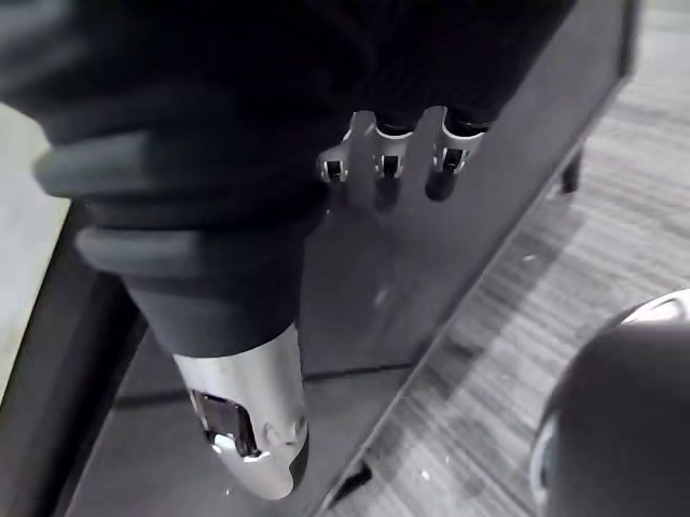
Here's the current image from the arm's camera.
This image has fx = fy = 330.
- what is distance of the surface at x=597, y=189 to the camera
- 0.532 m
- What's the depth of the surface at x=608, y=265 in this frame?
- 0.503 m
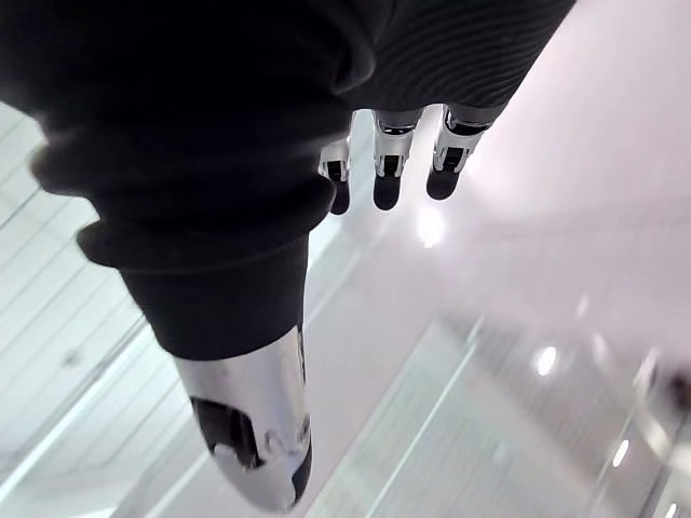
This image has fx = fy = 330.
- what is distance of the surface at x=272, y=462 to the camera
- 0.077 m
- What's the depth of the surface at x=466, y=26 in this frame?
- 0.069 m
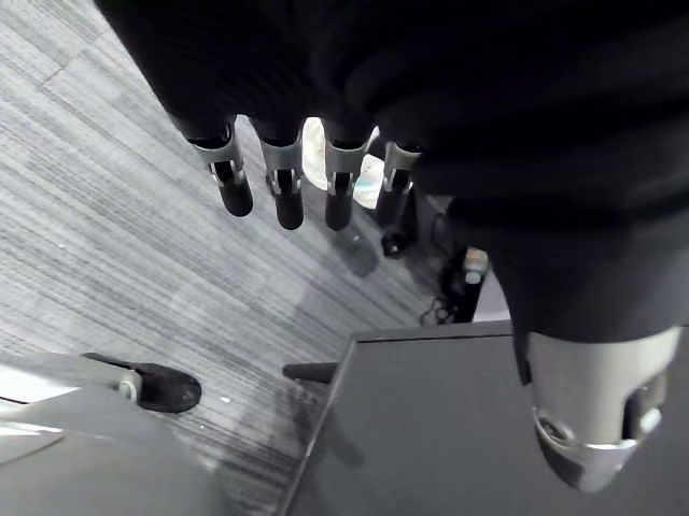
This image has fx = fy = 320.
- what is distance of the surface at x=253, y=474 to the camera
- 0.643 m
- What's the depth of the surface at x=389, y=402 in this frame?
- 0.347 m
